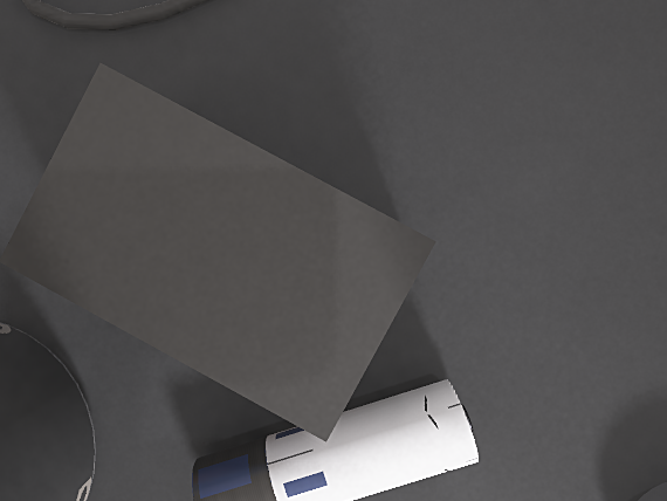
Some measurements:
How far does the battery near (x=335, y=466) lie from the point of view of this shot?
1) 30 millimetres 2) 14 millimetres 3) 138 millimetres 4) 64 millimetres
3) 138 millimetres
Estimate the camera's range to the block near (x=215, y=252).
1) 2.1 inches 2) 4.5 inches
2) 4.5 inches
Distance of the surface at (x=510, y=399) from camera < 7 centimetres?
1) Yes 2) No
2) No
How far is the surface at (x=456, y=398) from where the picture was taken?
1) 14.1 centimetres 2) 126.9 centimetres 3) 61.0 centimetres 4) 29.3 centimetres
1) 14.1 centimetres
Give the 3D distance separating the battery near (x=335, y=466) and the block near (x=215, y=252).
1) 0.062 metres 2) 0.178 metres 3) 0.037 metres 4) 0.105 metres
1) 0.062 metres
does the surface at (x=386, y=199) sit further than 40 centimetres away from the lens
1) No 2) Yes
1) No
